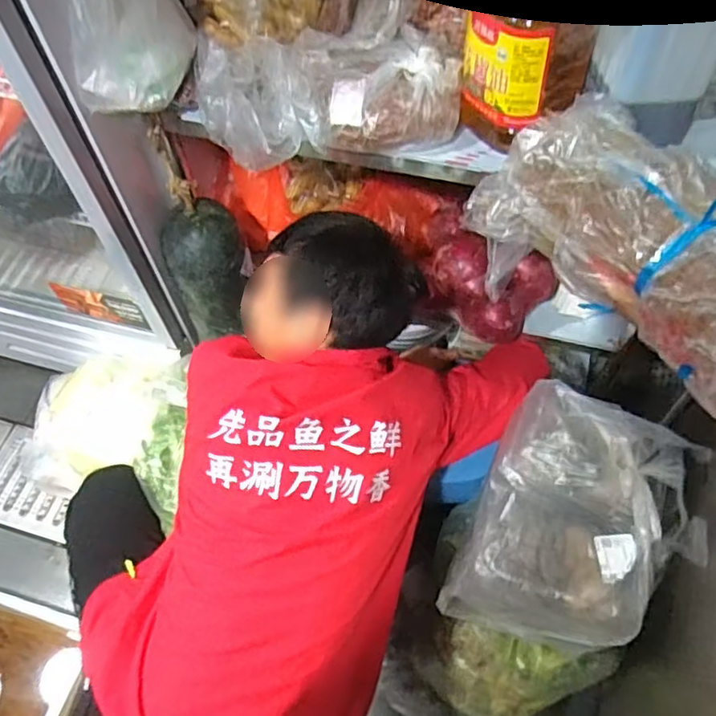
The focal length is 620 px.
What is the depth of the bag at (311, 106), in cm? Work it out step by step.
Edge pixels: (198, 106), (460, 89)
Actual size ~ 38.3 cm
Size in pixels = sqrt((460 - 198)**2 + (106 - 89)**2) = 263 px
Distance from the camera = focal length * actual size / size in pixels = 620 * 38.3 / 263 = 90.3 cm
